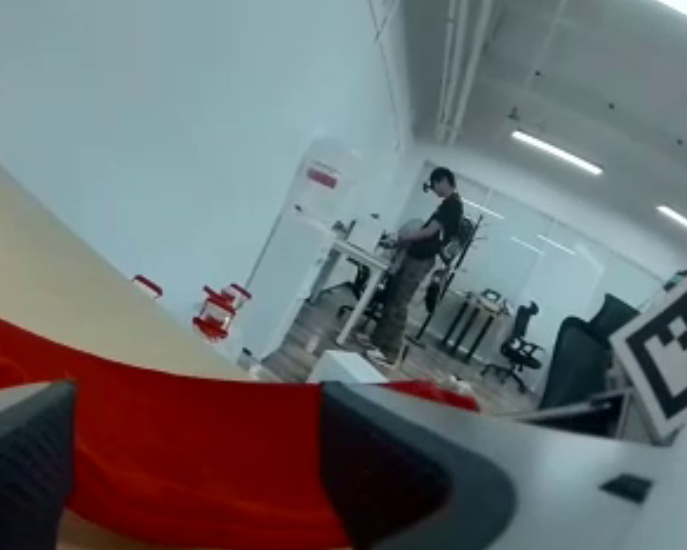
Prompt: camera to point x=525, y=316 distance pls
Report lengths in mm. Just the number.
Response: 5192

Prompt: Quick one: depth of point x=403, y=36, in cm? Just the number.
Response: 260.9

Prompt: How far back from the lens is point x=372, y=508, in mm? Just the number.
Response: 79

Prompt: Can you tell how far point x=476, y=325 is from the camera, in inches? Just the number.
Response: 202.0

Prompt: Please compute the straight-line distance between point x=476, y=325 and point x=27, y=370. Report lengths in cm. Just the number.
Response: 539.3

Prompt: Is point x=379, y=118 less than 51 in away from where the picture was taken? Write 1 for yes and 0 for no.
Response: 0

